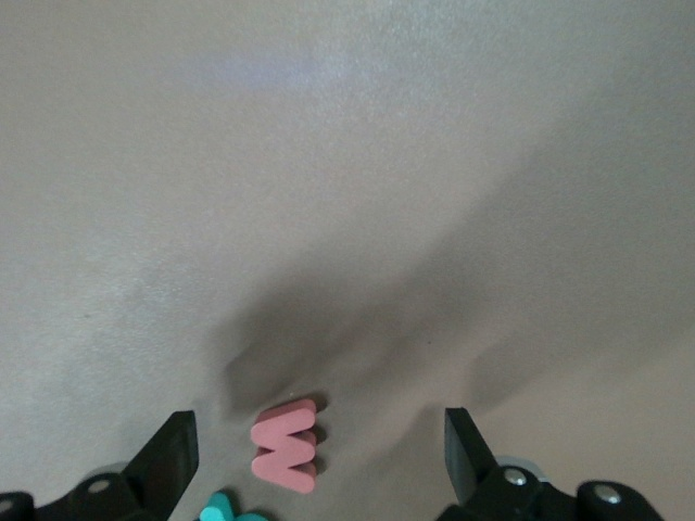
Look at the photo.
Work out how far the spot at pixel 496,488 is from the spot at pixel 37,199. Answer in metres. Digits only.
0.17
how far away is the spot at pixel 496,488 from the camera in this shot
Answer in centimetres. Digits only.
10
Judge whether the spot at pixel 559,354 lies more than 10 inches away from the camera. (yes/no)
No.
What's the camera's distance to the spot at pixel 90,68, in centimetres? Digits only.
14
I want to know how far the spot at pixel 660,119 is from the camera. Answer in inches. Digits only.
6
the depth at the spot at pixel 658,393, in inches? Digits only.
6
